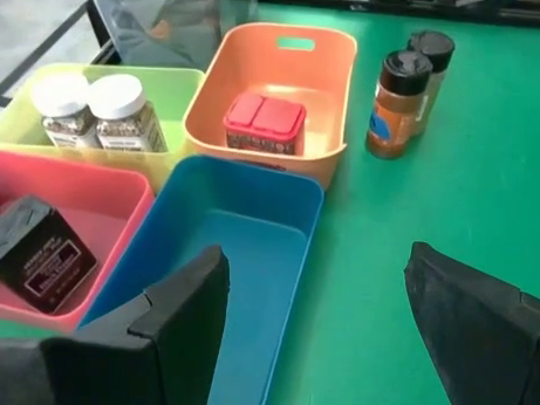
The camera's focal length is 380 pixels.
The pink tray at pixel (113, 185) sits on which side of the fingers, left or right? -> Confirmed: left.
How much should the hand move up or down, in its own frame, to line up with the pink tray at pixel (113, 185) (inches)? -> The gripper should go 1.9 inches down.
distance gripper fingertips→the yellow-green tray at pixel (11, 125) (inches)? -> Something like 15.5 inches.
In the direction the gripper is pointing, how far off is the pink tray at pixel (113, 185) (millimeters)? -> 222 millimeters along the approach axis.
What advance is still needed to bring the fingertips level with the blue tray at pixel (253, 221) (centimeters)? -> 24.2 centimeters from the fingertips.
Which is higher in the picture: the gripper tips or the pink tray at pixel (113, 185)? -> The pink tray at pixel (113, 185) is higher in the picture.
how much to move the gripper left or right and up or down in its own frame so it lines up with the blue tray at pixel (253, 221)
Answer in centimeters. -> It's 3.8 centimeters left and 9.2 centimeters down in the gripper's frame.
